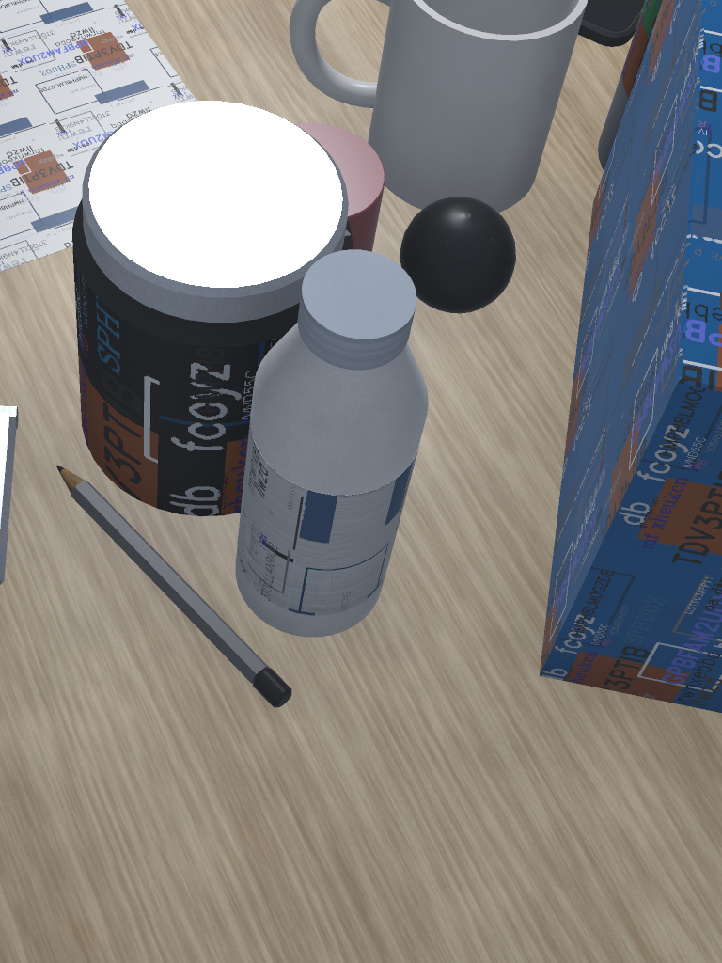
Does the bottle at (331, 449) sit beyond the 0.2 meters mark from the camera?
Yes.
farther from camera: the ball at (458, 254) than pixel (337, 396)?
Yes.
How far apart, point to point, are the jar at (193, 289) and the ball at (458, 254)? Tell me briefly.
Approximately 0.152 meters.
closer one? the pencil at (179, 591) / the jar at (193, 289)
Tell me briefly.
The jar, it seems.
What is the depth value of pixel (616, 575)? Tell me briefly.
I'd estimate 0.460 meters.
